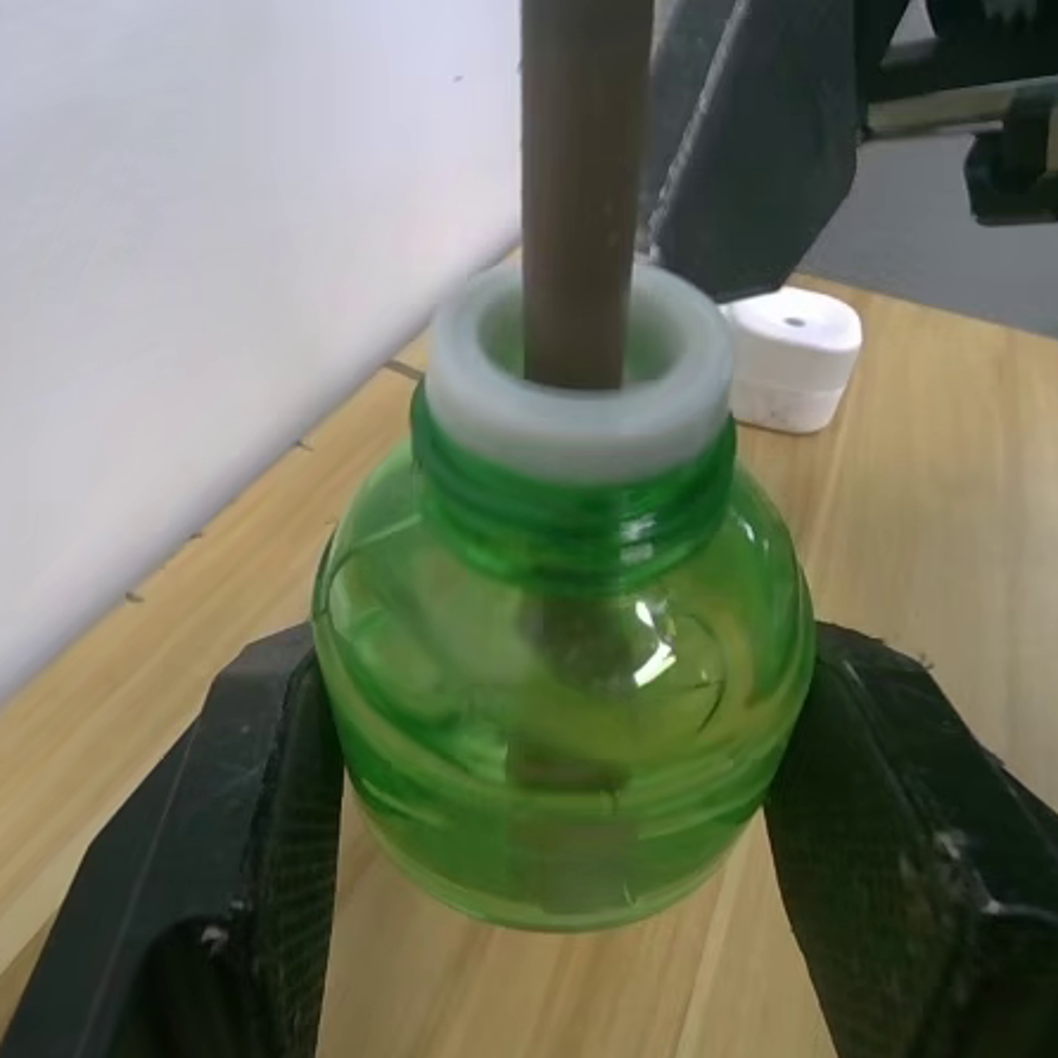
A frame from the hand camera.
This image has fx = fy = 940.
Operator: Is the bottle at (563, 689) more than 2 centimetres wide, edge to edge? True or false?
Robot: True
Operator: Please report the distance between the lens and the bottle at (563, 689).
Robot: About 0.068 metres.
